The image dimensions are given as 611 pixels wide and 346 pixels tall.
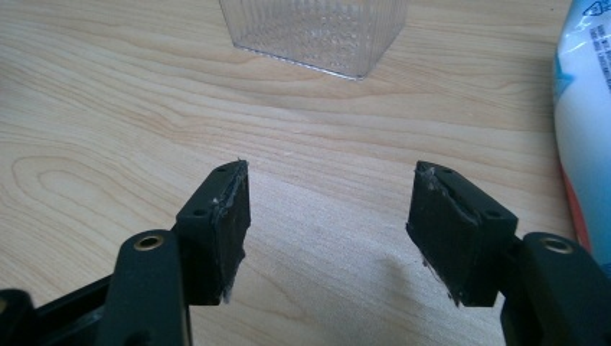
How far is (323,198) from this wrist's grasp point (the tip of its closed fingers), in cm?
2.6

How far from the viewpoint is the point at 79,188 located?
0.495ft

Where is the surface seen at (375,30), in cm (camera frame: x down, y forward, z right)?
(-7.6, 16.6, 3.8)

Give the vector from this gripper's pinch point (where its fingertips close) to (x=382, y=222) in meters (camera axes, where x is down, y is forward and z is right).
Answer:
(0.014, 0.017, 0.023)

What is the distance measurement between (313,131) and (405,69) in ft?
0.243

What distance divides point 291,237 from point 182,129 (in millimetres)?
90

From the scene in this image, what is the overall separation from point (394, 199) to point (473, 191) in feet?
0.186

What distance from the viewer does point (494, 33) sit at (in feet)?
0.671

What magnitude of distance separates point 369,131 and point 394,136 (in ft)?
0.040

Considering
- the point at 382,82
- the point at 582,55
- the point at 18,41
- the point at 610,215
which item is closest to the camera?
the point at 610,215

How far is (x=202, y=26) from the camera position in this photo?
0.777 ft

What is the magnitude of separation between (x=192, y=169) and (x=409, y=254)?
0.348 ft

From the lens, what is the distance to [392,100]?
0.173m

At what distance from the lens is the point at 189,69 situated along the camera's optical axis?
20.4cm

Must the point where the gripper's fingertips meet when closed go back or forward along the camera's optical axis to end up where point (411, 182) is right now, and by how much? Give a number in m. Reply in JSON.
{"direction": "forward", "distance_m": 0.027}

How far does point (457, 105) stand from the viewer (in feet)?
0.547

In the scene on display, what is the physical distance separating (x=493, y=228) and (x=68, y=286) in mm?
148

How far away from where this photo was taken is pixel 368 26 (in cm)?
15.7

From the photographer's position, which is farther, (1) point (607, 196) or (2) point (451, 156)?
(2) point (451, 156)

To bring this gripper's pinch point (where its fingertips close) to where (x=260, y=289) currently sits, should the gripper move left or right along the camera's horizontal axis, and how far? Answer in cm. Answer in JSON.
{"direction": "left", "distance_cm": 2.5}

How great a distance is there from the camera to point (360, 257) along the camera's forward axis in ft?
0.396

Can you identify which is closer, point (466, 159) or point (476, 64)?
point (466, 159)

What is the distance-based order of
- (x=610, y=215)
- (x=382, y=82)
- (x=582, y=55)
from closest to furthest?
1. (x=610, y=215)
2. (x=582, y=55)
3. (x=382, y=82)

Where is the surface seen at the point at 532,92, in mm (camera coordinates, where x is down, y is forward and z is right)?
(-43, 169, 124)

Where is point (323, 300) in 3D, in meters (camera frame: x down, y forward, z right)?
(0.046, 0.113, 0.007)

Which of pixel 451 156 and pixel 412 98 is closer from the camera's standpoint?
pixel 451 156

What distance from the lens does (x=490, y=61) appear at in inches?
7.39
